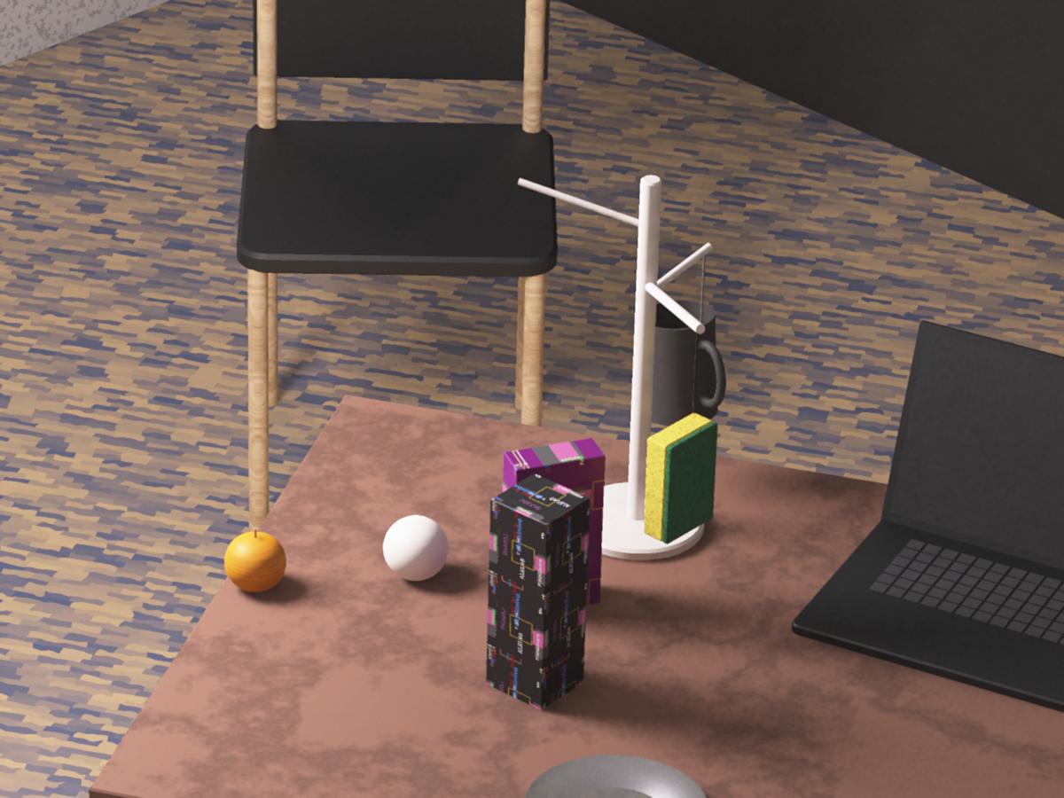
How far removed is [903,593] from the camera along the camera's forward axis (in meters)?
4.804

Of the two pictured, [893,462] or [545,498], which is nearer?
[545,498]

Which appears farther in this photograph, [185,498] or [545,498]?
[185,498]

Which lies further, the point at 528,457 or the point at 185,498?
the point at 185,498

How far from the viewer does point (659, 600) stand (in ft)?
15.765

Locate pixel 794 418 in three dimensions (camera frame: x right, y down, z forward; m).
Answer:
(0.390, 0.028, 6.967)

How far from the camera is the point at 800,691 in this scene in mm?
4666

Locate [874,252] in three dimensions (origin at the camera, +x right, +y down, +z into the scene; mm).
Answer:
(542, -232, 7428)

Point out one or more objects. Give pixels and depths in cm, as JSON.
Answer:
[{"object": "box", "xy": [537, 590], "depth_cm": 456.1}, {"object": "mug", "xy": [681, 365], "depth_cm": 489.6}]

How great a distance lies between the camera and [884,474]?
6.830 meters

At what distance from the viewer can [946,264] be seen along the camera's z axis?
7.398 m

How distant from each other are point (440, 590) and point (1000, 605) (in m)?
0.572

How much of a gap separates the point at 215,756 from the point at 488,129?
233.5 centimetres

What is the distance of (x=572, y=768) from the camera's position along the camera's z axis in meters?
4.513

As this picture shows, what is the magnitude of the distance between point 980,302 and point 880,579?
2.510 meters

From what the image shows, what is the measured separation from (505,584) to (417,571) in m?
0.226

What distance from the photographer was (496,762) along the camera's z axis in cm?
454.5

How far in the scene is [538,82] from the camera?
6700 mm
